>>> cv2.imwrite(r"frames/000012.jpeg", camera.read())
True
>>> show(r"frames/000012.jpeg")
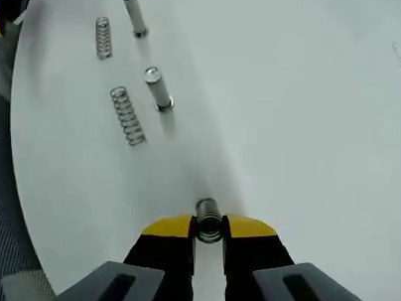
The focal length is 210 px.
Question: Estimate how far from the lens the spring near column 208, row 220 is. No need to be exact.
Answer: 5 inches

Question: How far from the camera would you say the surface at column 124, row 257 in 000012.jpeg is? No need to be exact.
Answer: 6 inches

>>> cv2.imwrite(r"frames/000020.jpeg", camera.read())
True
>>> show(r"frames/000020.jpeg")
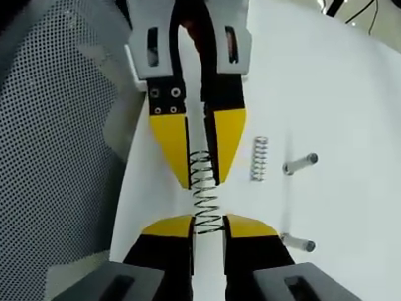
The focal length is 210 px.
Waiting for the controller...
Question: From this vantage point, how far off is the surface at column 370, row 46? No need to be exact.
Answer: 13 inches

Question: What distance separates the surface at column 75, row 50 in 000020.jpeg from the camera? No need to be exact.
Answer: 6 inches

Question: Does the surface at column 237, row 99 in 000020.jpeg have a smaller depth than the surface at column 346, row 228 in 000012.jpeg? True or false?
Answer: true

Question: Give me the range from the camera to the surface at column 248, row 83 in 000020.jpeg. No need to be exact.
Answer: 11 inches

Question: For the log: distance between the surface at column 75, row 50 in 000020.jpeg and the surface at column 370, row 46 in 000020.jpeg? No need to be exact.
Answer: 23 inches

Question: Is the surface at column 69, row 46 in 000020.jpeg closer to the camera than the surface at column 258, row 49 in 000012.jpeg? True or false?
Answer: true

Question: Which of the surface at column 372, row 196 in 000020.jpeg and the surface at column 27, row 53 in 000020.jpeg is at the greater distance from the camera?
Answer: the surface at column 372, row 196 in 000020.jpeg

